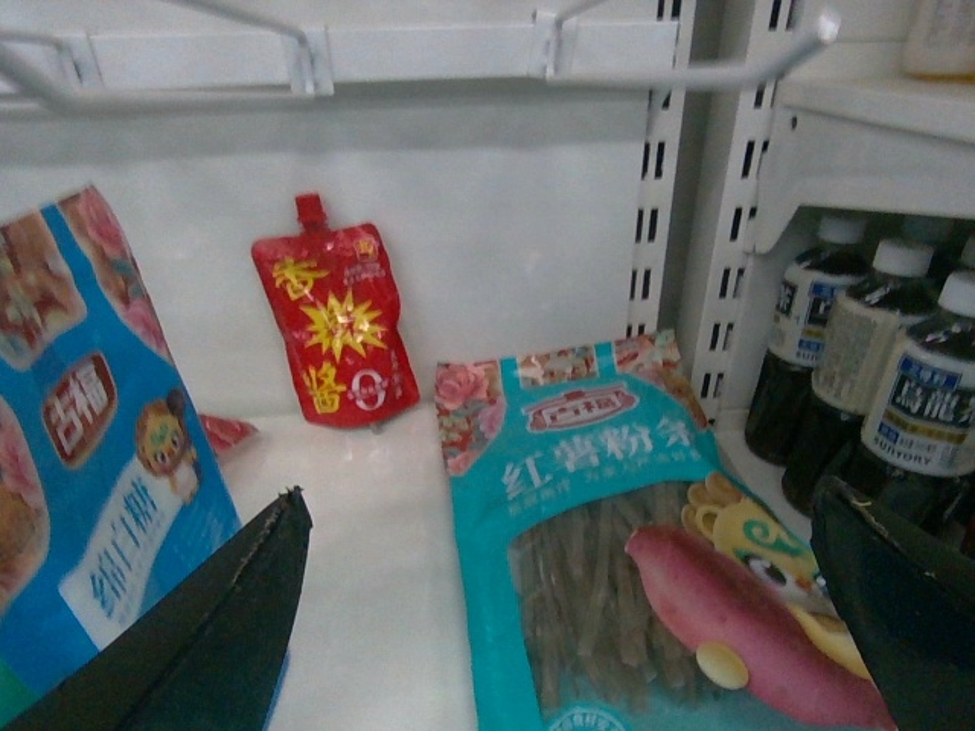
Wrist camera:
1. Quick one: the teal noodle packet located at (610, 532) or the red pouch located at (335, 326), which is farther out from the camera?
Farther: the red pouch
2. is the red pouch located at (335, 326) over 5.9 cm wide
yes
3. Can u tell how long the red pouch located at (335, 326) is
Around 17.3 cm long.
